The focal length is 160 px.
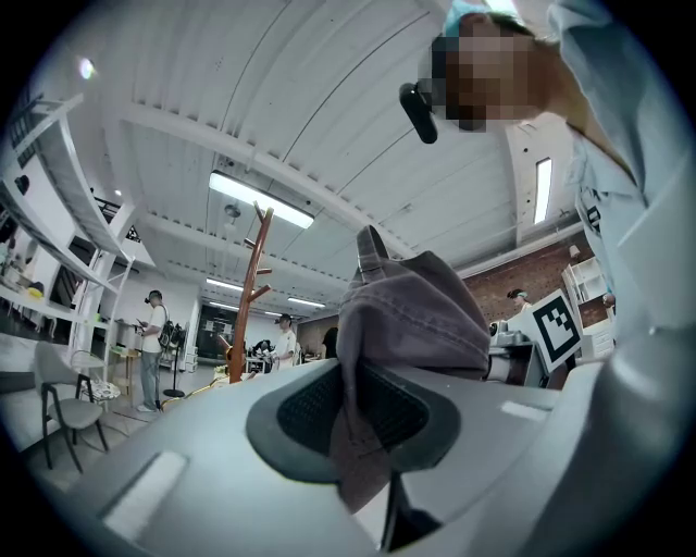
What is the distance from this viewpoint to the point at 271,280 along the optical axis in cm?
429.0

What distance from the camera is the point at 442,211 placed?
83.41 inches

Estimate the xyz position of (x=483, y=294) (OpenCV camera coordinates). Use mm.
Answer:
(2991, 374, 3029)

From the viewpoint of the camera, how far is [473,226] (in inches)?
91.39

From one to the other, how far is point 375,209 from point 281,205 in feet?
4.08

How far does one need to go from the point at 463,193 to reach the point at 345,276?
3.07 metres

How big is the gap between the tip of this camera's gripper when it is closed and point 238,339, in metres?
0.49

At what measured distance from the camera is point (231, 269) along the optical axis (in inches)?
143.83

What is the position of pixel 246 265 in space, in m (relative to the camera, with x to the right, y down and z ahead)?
(-2.403, -0.271, 3.518)

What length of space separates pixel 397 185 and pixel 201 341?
23.880 ft

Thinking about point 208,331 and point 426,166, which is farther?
point 208,331

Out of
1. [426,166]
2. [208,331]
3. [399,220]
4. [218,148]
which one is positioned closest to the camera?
[218,148]

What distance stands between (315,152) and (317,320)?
4988 mm

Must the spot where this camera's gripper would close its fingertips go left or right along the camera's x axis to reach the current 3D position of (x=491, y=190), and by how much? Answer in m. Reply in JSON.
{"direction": "right", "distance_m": 1.925}

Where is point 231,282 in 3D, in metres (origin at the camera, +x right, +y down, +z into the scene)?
(-3.471, 0.145, 4.280)

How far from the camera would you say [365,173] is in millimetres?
1658

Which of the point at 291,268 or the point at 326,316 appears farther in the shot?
the point at 326,316

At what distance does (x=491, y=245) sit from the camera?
2727 millimetres

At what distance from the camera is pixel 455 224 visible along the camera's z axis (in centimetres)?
233.0

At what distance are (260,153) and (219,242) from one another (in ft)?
6.63

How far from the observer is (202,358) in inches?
172.17

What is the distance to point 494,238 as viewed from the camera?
2541 millimetres

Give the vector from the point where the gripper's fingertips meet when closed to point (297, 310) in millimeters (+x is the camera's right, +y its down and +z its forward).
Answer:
(-1704, 1059, 5197)

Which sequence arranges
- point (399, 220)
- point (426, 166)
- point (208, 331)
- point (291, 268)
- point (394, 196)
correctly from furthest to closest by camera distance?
point (208, 331) → point (291, 268) → point (399, 220) → point (394, 196) → point (426, 166)

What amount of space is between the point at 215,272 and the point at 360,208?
4.19 metres

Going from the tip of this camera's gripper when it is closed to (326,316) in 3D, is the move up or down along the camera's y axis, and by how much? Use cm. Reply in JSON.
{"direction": "down", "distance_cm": 119.3}

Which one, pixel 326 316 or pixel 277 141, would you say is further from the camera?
pixel 326 316
